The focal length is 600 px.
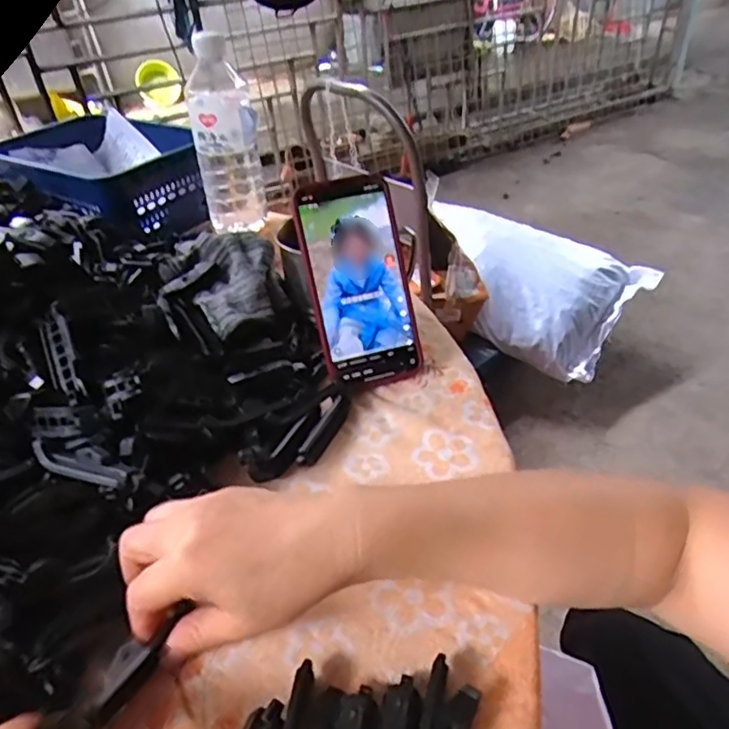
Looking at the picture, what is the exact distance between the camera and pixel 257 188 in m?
0.69

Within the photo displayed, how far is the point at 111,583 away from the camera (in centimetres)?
33.1

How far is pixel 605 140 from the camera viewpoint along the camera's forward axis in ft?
8.44

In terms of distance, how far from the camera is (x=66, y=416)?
1.248 feet

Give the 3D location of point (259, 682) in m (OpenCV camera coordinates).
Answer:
(-0.054, 0.162, 0.307)

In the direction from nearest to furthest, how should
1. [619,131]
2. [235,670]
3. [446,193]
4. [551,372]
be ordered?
[235,670] → [551,372] → [446,193] → [619,131]

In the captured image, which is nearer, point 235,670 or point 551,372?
point 235,670

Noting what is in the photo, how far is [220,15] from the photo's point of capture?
1851mm

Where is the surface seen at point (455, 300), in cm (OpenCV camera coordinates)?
(19.7, -13.9, 131.3)

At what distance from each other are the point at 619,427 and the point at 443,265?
0.61 m

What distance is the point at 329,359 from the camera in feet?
1.56

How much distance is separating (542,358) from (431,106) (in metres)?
1.25

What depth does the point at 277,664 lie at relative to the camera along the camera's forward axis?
315mm

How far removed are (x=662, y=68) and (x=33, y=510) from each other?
263.2 centimetres

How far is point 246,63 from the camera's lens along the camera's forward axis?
1.97 metres

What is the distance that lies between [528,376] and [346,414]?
1126 millimetres

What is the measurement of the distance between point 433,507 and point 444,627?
6.7 cm

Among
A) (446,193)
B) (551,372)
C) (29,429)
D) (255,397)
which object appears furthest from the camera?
(446,193)

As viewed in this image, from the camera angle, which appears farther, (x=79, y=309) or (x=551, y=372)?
(x=551, y=372)

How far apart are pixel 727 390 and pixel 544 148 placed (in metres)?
1.22

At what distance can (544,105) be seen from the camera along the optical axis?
2350 mm

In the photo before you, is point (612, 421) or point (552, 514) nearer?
point (552, 514)

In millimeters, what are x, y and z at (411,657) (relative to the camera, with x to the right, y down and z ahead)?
(24, 153, 314)
